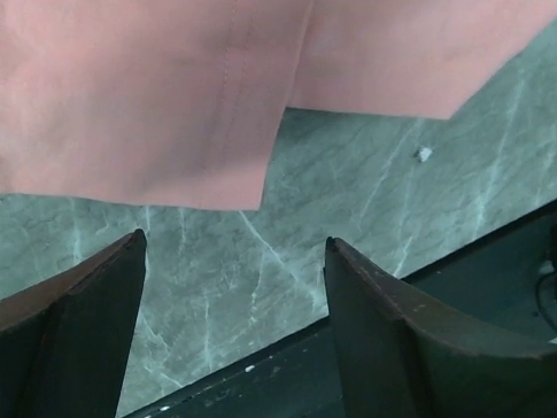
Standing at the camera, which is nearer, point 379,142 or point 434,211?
point 379,142

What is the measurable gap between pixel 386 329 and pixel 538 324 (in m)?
0.302

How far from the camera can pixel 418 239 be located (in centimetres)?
25.0

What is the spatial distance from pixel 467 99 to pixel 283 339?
0.514ft

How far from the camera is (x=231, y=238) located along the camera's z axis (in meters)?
0.209

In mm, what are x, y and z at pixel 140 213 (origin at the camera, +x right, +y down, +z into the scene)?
(-58, 2, 186)

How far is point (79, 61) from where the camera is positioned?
5.84 inches

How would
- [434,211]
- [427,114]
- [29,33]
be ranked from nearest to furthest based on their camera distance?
[29,33]
[427,114]
[434,211]

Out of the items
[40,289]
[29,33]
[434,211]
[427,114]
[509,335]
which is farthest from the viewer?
[434,211]

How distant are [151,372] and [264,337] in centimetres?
6.3

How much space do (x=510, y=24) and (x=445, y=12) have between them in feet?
0.103

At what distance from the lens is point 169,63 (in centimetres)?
15.9

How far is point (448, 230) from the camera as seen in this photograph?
9.98 inches

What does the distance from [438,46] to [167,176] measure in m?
0.125

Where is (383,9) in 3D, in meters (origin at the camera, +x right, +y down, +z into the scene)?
(0.041, -0.078, 0.175)

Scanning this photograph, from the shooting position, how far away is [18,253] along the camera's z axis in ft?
0.582

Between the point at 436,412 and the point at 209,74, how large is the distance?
0.451ft

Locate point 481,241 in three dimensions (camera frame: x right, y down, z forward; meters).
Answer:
(0.118, 0.019, 0.269)

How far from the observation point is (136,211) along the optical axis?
185mm

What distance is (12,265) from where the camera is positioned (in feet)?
0.588

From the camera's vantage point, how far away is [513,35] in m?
0.191

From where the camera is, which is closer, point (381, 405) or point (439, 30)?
point (381, 405)

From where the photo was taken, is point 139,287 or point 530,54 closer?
point 139,287
